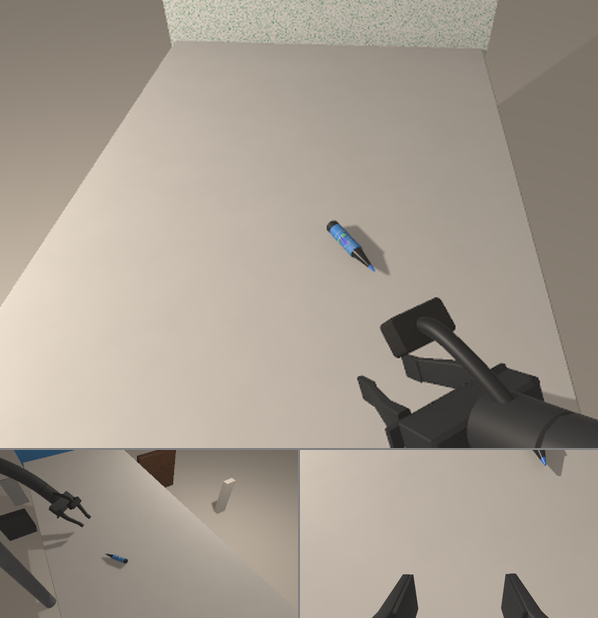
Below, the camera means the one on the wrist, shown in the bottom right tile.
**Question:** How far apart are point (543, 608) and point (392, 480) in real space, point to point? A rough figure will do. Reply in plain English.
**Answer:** 204mm

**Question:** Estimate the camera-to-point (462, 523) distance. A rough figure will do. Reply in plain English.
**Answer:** I'd say 164mm.

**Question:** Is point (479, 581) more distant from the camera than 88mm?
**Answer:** Yes.

